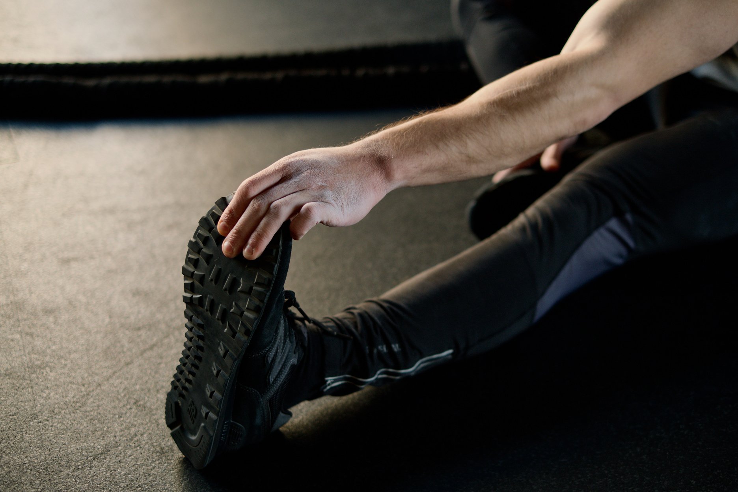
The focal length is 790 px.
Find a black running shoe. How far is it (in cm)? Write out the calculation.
Pixel: (230, 344)
Edges: (204, 466), (230, 196)
Apparent size = sqrt((230 - 204)^2 + (466 - 196)^2) = 271 px
True size: about 28.0 cm
Depth = focal length * true size / apparent size = 790 * 28.0 / 271 = 81.6 cm
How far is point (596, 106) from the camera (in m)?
0.923
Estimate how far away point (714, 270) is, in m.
1.155
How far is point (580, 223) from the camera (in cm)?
96.5
